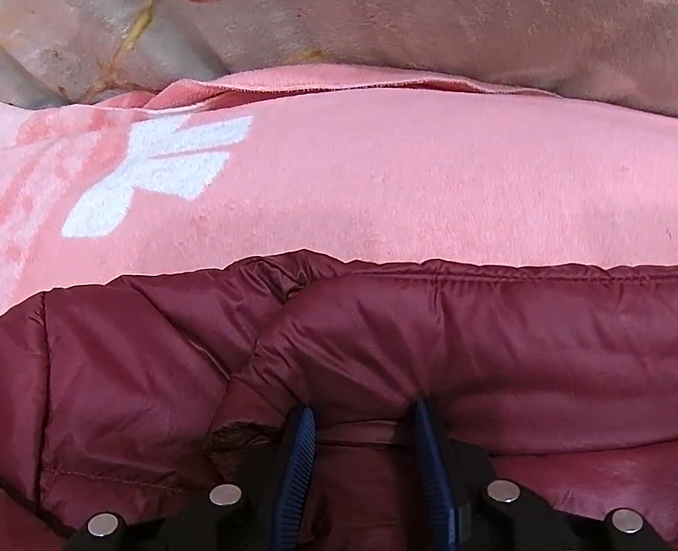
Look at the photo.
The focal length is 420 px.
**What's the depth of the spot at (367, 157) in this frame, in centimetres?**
18.1 cm

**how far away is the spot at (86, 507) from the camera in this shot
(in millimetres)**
81 mm

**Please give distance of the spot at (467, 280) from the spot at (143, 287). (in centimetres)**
10.0 cm

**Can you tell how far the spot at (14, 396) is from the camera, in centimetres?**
10.0 cm

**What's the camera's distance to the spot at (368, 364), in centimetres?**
11.3 cm

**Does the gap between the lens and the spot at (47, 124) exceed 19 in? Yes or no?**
no

